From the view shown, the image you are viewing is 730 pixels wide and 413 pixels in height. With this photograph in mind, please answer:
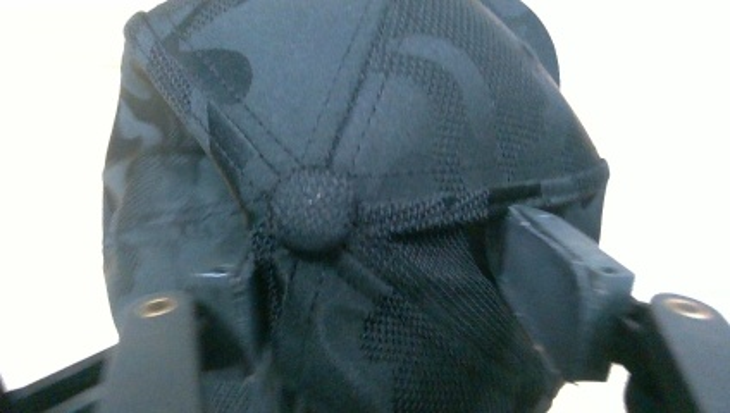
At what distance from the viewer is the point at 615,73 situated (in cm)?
21.4

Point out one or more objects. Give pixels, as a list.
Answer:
- cap (345, 104)

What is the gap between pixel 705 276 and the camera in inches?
7.71

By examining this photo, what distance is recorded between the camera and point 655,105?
212mm

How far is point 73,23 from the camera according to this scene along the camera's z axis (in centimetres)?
21.1

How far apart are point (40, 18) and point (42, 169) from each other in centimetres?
8.9

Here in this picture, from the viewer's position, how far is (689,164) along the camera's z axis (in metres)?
0.206

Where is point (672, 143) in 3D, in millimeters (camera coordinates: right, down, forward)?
(173, -35, 208)

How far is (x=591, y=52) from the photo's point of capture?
0.216 metres

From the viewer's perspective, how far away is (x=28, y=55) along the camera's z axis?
0.208 metres

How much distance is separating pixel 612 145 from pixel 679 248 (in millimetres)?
65

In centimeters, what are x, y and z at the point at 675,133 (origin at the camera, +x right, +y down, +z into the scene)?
(17.5, -4.1, 20.9)

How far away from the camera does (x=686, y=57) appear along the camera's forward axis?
0.216 meters

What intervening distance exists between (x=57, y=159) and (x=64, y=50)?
0.063 meters

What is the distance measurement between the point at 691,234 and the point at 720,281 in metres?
0.027
